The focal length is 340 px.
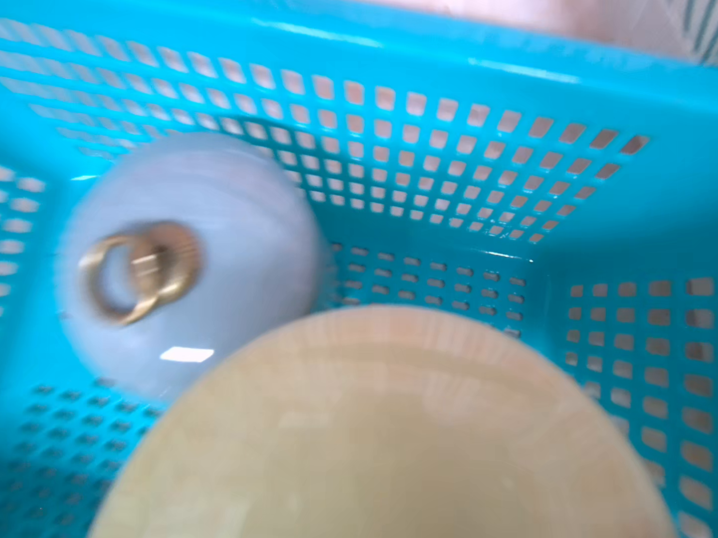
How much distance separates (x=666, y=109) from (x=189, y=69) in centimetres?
14.6

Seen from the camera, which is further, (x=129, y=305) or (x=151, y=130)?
(x=151, y=130)

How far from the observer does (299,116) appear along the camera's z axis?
0.407 feet

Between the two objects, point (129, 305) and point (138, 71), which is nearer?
point (129, 305)

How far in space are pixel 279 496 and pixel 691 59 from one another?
159mm

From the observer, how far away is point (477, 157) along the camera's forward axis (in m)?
0.12

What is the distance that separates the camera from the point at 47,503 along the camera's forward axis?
18.3cm

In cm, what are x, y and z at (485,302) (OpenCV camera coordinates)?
(7.2, 1.7, 18.5)

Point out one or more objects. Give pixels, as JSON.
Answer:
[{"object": "pale cream ceramic tea canister", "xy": [387, 431]}]

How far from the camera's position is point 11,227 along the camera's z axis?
0.608ft

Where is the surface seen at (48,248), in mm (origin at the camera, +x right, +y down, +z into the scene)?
(-175, -11, 198)

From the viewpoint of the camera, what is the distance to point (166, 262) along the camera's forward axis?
0.10 m

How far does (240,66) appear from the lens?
0.11 metres

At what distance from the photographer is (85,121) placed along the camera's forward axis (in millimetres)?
156

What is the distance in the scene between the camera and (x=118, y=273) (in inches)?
3.93

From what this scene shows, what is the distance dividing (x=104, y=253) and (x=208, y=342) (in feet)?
0.12

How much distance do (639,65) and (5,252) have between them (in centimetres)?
28.4

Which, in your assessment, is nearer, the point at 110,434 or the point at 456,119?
the point at 456,119
